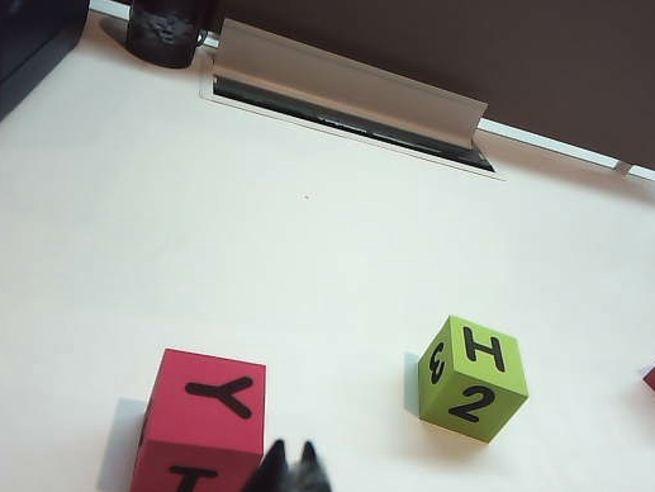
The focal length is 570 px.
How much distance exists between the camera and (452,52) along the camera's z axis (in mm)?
763

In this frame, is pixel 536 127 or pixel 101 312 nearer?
pixel 101 312

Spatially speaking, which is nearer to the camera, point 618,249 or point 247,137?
point 247,137

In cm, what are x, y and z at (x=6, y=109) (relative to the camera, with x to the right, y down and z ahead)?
(-24.8, -10.6, 45.4)

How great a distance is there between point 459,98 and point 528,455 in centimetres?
52.4

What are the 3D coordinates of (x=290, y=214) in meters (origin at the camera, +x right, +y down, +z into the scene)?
(-0.032, -0.027, 0.502)

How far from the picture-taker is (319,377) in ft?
1.211

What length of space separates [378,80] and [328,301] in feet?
1.345

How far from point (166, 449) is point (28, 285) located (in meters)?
0.159

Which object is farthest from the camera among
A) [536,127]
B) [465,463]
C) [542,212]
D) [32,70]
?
[536,127]

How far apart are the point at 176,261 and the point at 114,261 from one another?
4.0cm

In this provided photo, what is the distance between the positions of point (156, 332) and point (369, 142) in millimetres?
405

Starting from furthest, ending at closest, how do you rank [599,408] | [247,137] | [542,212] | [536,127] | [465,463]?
[536,127]
[542,212]
[247,137]
[599,408]
[465,463]

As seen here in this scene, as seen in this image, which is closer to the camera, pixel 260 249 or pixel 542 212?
pixel 260 249

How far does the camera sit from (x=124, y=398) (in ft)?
1.018

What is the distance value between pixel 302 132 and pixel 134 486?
448 mm

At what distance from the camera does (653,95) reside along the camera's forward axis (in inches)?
33.21

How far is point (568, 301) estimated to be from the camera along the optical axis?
1.826 feet

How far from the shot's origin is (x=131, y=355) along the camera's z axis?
333mm

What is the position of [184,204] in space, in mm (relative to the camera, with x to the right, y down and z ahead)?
(-113, -33, 460)

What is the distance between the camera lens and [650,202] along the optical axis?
2.911 feet

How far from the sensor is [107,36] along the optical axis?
65.2 cm

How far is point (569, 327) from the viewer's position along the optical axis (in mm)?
520
